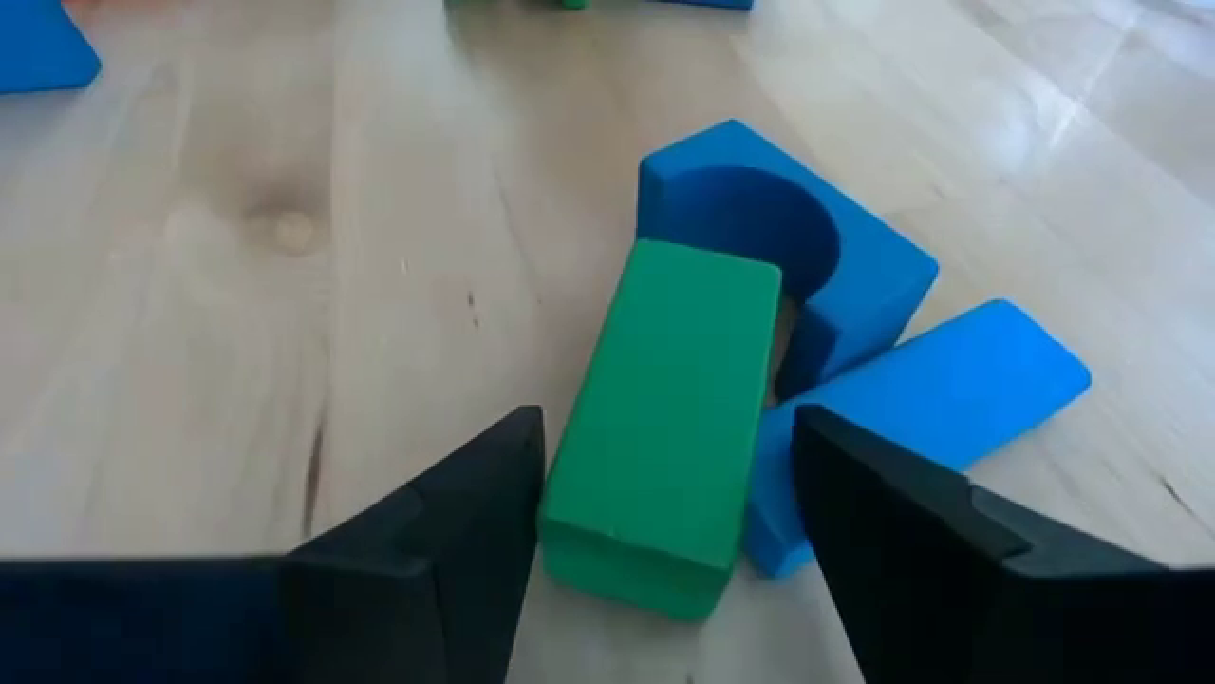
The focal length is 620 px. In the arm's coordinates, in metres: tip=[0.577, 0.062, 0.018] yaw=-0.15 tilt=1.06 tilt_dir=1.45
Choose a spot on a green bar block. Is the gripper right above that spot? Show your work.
Green bar block: at (663, 411)
Spot straight below the gripper: (666, 445)
Offset right in the image ≈ -0.002 m
Offset up in the image ≈ -0.003 m
Image right, in the arm's axes = (cos(yaw), sin(yaw)) = (cos(-0.15), sin(-0.15)) = (0.989, -0.149)
Image up, in the arm's axes = (-sin(yaw), cos(yaw)) = (0.149, 0.989)
Move = offset right × image right + offset up × image up = -0.002 × (0.989, -0.149) + (-0.003) × (0.149, 0.989) = (-0.002, -0.003) m
Target = tip + move = (0.577, 0.062) + (-0.002, -0.003) = (0.575, 0.059) m
Distance to move = √((-0.002)² + (-0.003)²) = 0.004 m
Lined up (within 0.02 m)? 0.004 < 0.02, so yes
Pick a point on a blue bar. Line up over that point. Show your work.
Blue bar: at (919, 411)
Spot straight below the gripper: (666, 445)
Offset right in the image ≈ 0.046 m
Offset up in the image ≈ 0.006 m
Image right, in the arm's axes = (cos(yaw), sin(yaw)) = (cos(-0.15), sin(-0.15)) = (0.989, -0.149)
Image up, in the arm's axes = (-sin(yaw), cos(yaw)) = (0.149, 0.989)
Move = offset right × image right + offset up × image up = 0.046 × (0.989, -0.149) + 0.006 × (0.149, 0.989) = (0.046, -0.001) m
Target = tip + move = (0.577, 0.062) + (0.046, -0.001) = (0.623, 0.061) m
Distance to move = √(0.046² + (-0.001)²) = 0.046 m
Lined up before the move (within 0.02 m)? 0.046 ≥ 0.02, so no
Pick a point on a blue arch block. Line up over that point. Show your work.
Blue arch block: at (788, 240)
Spot straight below the gripper: (666, 445)
Offset right in the image ≈ 0.028 m
Offset up in the image ≈ 0.048 m
Image right, in the arm's axes = (cos(yaw), sin(yaw)) = (cos(-0.15), sin(-0.15)) = (0.989, -0.149)
Image up, in the arm's axes = (-sin(yaw), cos(yaw)) = (0.149, 0.989)
Move = offset right × image right + offset up × image up = 0.028 × (0.989, -0.149) + 0.048 × (0.149, 0.989) = (0.035, 0.043) m
Target = tip + move = (0.577, 0.062) + (0.035, 0.043) = (0.612, 0.105) m
Distance to move = √(0.035² + 0.043²) = 0.055 m
Lined up before the move (within 0.02 m)? 0.055 ≥ 0.02, so no
